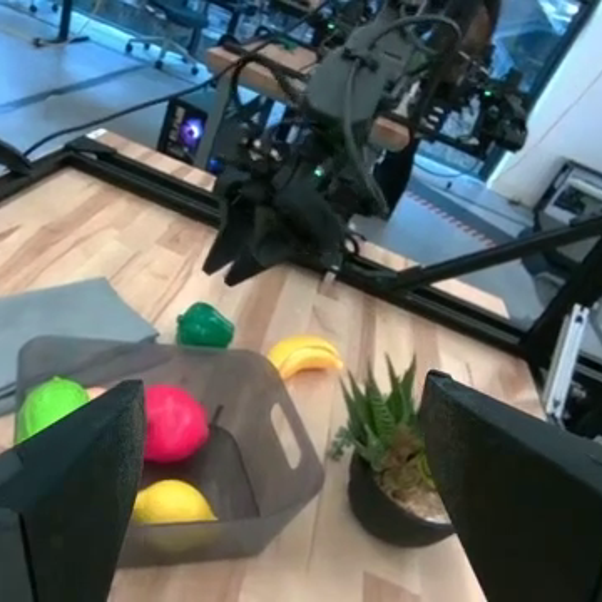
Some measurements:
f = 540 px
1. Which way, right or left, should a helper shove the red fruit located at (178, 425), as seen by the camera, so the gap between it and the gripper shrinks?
right
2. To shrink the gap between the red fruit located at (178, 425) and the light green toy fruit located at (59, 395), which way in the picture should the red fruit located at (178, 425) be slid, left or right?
left
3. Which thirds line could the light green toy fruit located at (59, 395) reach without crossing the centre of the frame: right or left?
left
